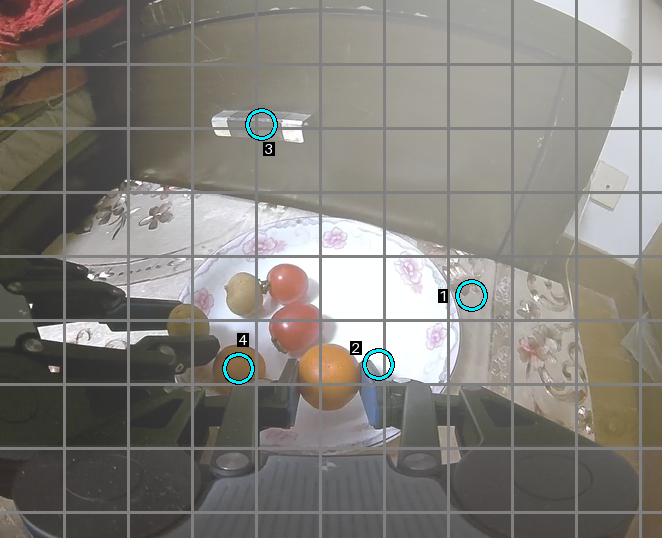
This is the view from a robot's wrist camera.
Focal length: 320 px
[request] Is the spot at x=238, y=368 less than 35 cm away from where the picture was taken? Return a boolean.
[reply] true
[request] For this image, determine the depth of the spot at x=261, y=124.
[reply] It's 24.1 cm away.
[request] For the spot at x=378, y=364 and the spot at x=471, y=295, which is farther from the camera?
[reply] The spot at x=471, y=295, it's more distant.
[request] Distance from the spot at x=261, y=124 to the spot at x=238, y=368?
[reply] 18.9 cm or so.
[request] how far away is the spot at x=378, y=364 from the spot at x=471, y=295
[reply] My estimate is 10.3 cm.
